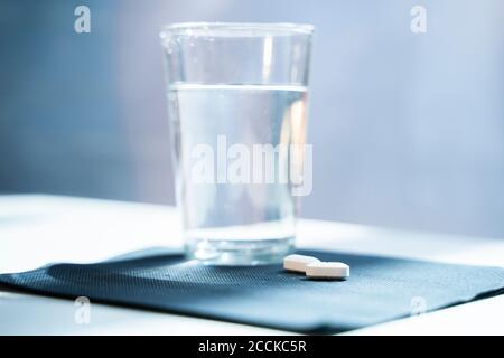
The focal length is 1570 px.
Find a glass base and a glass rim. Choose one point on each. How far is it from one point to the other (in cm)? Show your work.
Glass base: at (240, 251), depth ≈ 66.0 cm
Glass rim: at (240, 28), depth ≈ 66.0 cm
Difference in the image plane ≈ 9.4 cm
Depth difference = 66.0 − 66.0 = 0.0 cm
Straight-line distance = √(difference in the image plane² + depth difference²) = √(9.4² + 0.0²) = 9.4 cm
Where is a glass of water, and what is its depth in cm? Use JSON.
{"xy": [239, 137], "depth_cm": 66.0}
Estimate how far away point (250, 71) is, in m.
0.662
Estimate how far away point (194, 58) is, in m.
0.664
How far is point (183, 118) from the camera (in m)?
0.670
